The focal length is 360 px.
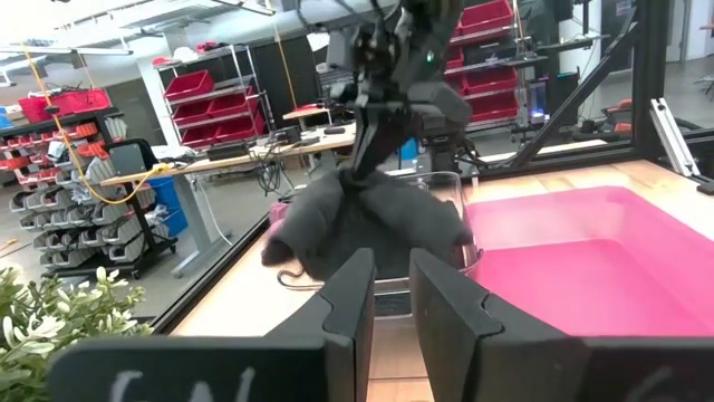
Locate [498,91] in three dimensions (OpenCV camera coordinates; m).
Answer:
(1.331, -1.096, 3.470)

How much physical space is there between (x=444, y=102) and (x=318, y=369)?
31.0 centimetres

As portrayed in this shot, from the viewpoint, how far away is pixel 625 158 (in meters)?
0.671

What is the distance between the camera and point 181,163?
93.49 inches

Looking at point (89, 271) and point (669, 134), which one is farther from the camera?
point (89, 271)

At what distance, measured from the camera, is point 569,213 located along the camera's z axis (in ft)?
1.469

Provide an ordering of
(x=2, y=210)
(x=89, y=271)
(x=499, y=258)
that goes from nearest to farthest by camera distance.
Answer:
(x=499, y=258), (x=89, y=271), (x=2, y=210)

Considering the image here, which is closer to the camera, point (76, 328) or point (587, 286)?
point (76, 328)

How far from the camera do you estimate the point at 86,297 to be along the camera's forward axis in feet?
0.605

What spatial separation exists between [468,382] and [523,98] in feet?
12.704

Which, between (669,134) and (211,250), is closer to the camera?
(669,134)

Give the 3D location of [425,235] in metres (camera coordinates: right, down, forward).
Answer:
(0.060, 0.028, 0.334)

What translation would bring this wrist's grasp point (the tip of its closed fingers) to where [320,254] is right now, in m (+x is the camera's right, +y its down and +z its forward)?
(-0.047, 0.027, 0.232)

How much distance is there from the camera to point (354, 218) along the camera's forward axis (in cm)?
35.9

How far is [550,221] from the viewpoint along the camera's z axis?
45.6cm

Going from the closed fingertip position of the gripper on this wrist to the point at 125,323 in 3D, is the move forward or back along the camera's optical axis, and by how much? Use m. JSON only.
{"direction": "forward", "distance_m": 0.088}

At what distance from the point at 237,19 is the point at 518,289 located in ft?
15.938

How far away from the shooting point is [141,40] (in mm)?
4437

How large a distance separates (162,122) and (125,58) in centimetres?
83.9

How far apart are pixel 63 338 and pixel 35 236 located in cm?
424.8

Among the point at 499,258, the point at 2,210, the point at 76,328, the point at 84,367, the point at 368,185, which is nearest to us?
the point at 84,367

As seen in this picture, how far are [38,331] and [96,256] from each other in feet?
11.410

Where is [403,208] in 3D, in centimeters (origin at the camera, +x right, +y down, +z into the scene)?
(4.1, 0.3, 34.4)

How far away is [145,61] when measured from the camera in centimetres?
449.8

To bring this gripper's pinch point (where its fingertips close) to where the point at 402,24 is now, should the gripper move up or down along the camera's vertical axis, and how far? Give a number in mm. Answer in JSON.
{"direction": "up", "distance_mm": 192}

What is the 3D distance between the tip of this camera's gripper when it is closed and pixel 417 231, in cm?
23.0

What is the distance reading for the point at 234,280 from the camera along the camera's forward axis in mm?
557
